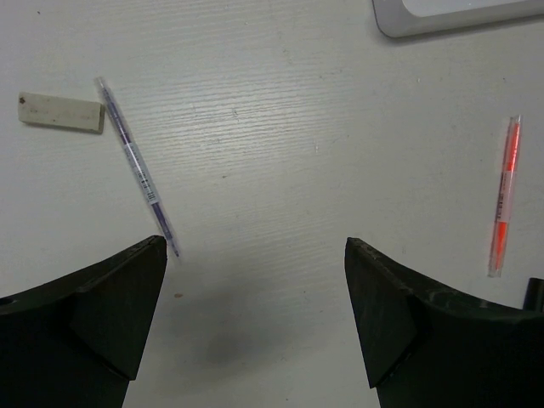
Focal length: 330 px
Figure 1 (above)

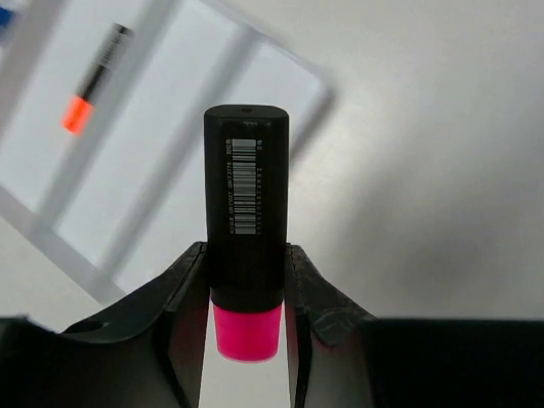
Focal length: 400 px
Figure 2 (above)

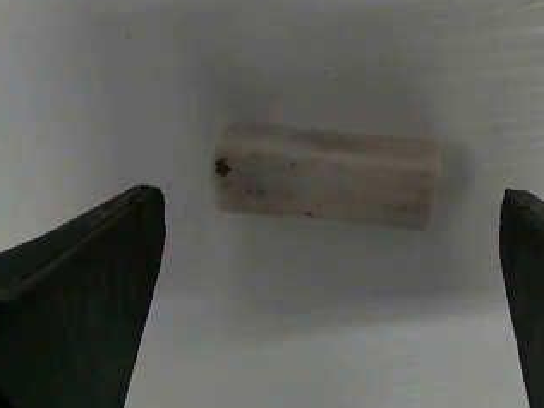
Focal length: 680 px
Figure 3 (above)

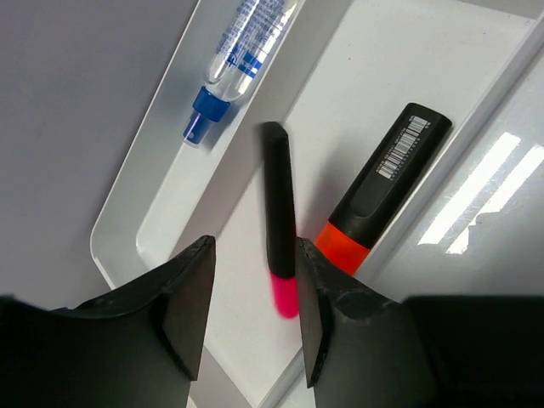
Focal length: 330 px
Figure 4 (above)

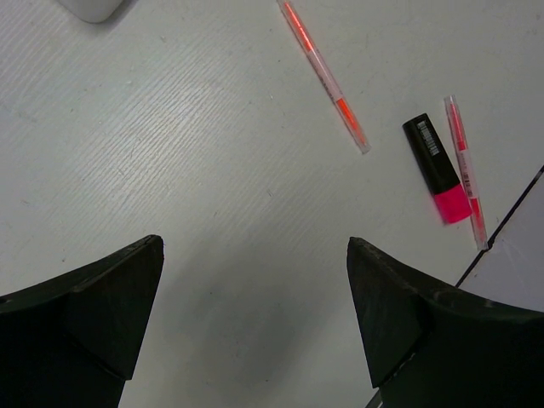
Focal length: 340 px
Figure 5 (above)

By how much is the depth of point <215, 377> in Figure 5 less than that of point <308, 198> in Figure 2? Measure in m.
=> 0.045 m
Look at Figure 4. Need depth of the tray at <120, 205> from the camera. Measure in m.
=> 0.266 m
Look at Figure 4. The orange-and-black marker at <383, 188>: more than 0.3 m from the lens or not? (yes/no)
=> no
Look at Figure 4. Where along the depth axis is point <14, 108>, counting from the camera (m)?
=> 0.182 m
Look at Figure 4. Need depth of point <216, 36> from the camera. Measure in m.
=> 0.223 m
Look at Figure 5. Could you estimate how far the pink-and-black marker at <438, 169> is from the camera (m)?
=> 0.307 m
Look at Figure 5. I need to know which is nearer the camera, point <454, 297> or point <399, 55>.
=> point <454, 297>
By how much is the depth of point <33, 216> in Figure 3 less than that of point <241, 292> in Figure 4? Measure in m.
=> 0.037 m
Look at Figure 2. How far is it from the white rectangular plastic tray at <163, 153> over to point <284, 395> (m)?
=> 0.236 m
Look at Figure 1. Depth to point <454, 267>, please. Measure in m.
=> 0.309 m
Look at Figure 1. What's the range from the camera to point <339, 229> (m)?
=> 0.287 m
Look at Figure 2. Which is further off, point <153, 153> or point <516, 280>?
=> point <153, 153>
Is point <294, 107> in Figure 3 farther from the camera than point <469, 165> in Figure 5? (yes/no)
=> no
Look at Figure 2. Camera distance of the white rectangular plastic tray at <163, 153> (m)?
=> 0.354 m
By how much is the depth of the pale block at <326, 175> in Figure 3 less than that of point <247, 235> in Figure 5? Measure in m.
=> 0.125 m
